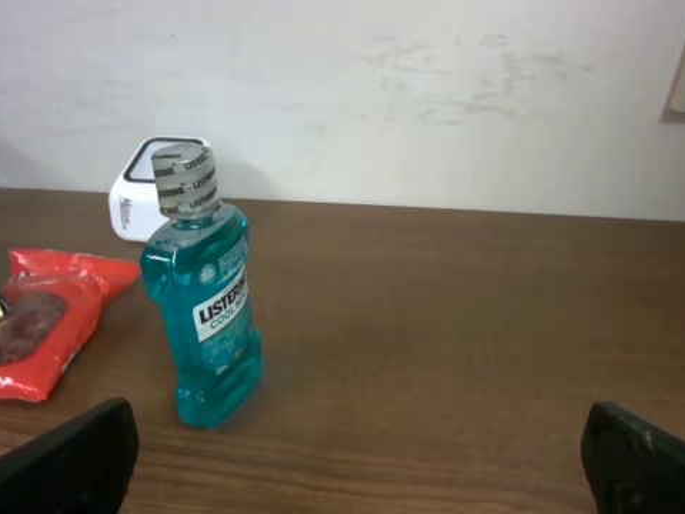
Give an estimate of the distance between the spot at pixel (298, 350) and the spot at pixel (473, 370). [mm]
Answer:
137 mm.
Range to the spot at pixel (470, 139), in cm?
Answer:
58.2 cm.
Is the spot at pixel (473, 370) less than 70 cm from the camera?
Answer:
Yep.
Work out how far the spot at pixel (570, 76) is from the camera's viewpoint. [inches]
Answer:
21.0 in.
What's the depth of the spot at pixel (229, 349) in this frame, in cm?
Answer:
29.2 cm.
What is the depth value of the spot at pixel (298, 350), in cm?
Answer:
37.1 cm.
